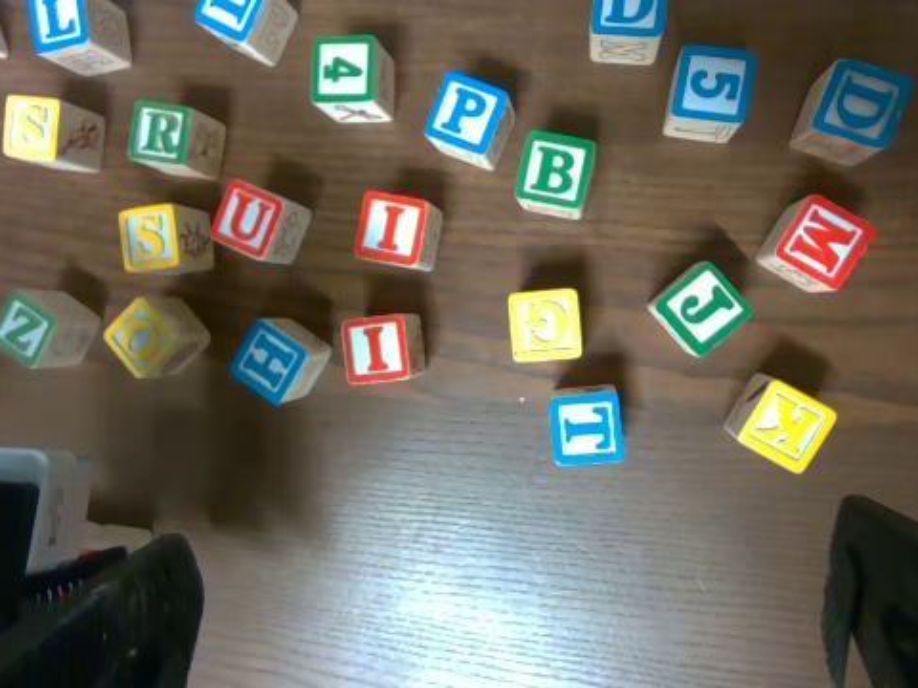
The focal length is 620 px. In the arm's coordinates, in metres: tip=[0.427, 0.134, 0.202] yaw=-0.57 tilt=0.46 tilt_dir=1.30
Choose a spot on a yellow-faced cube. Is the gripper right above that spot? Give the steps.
Yellow-faced cube: pixel (546, 314)
Going straight down, the gripper lands at: (556, 424)
Offset right in the image ≈ -0.005 m
Offset up in the image ≈ 0.048 m
Image right, in the arm's axes = (cos(yaw), sin(yaw)) = (cos(-0.57), sin(-0.57)) = (0.842, -0.540)
Image up, in the arm's axes = (-sin(yaw), cos(yaw)) = (0.540, 0.842)
Move = offset right × image right + offset up × image up = -0.005 × (0.842, -0.540) + 0.048 × (0.540, 0.842) = (0.022, 0.043) m
Goal = tip + move = (0.427, 0.134) + (0.022, 0.043) = (0.449, 0.177) m
Distance to move = √(0.022² + 0.043²) = 0.048 m
Lined up (within 0.02 m)? 0.048 ≥ 0.02, so no
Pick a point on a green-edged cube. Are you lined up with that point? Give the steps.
Green-edged cube: pixel (702, 308)
Going straight down, the gripper lands at: (556, 424)
Offset right in the image ≈ 0.061 m
Offset up in the image ≈ 0.050 m
Image right, in the arm's axes = (cos(yaw), sin(yaw)) = (cos(-0.57), sin(-0.57)) = (0.842, -0.540)
Image up, in the arm's axes = (-sin(yaw), cos(yaw)) = (0.540, 0.842)
Move = offset right × image right + offset up × image up = 0.061 × (0.842, -0.540) + 0.050 × (0.540, 0.842) = (0.078, 0.009) m
Goal = tip + move = (0.427, 0.134) + (0.078, 0.009) = (0.505, 0.143) m
Distance to move = √(0.078² + 0.009²) = 0.079 m
Lined up (within 0.02 m)? 0.079 ≥ 0.02, so no
